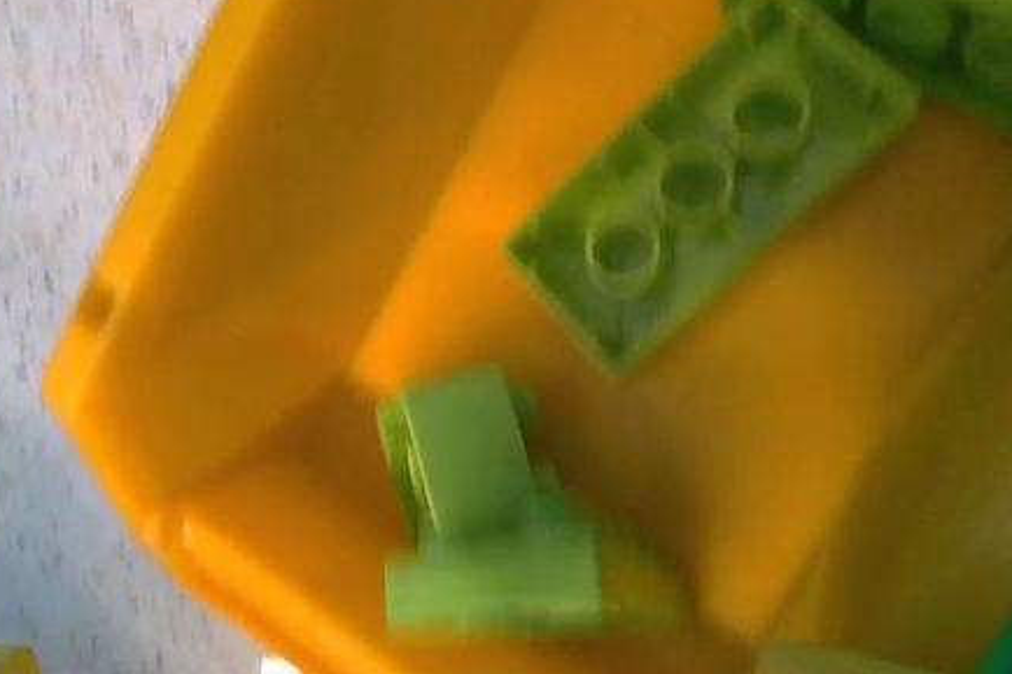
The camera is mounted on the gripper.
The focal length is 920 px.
Q1. In a list sorted by increasing x-coordinate, would an object exactly at the image centre come before or after the green brick located at column 784, row 106?
A1. Before

Q2. If the image were mistakenly rotated 180 degrees, which side of centre would the green brick located at column 784, row 106 land on, left or right?
A2. Left

